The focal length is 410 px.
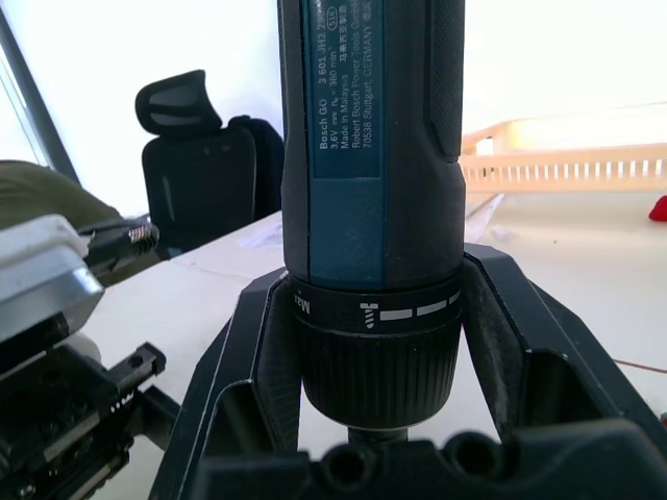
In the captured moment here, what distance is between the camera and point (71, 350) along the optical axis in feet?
0.464

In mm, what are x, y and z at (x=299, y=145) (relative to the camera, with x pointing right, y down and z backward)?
(-6, -19, -74)

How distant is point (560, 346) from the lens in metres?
0.061

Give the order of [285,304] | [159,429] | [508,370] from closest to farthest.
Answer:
[508,370]
[285,304]
[159,429]

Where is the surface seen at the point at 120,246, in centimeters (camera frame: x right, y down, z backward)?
(-7.0, 0.0, -13.4)

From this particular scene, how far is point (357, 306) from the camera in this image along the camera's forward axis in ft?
0.247

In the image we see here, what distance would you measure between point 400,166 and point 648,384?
0.246m

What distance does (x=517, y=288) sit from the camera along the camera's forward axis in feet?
0.235

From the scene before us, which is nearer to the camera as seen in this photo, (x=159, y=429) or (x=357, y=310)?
(x=357, y=310)

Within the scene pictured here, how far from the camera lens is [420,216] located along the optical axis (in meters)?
0.073

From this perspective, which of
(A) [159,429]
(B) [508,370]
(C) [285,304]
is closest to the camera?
(B) [508,370]

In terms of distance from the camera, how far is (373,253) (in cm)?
7.3

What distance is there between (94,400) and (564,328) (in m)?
0.142

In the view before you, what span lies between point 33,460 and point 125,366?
0.133 feet

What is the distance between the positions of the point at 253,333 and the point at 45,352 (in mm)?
107

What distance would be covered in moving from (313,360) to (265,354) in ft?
0.065

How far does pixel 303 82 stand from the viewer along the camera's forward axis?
7.1 centimetres

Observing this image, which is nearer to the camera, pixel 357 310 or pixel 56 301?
pixel 357 310

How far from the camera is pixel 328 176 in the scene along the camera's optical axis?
0.239 ft

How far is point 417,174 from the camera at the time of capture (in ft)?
0.235

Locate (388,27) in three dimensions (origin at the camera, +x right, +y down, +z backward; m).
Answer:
(0.009, -0.035, -0.065)

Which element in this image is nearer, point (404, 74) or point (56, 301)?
point (404, 74)
